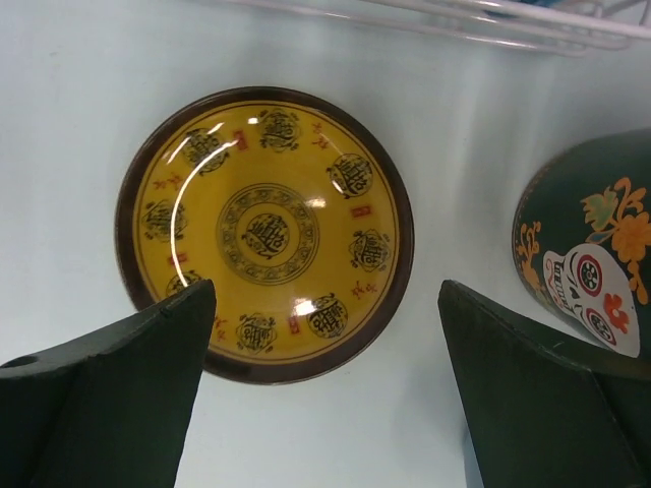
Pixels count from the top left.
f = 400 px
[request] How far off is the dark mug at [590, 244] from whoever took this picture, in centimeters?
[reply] 14.5 cm
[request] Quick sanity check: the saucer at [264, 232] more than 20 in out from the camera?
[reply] no
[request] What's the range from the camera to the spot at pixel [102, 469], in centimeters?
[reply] 8.2 cm
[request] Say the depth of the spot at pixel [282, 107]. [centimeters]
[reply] 20.3 cm
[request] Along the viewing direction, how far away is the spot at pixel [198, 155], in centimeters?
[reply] 21.3 cm
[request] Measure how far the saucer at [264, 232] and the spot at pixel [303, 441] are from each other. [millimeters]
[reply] 129 mm
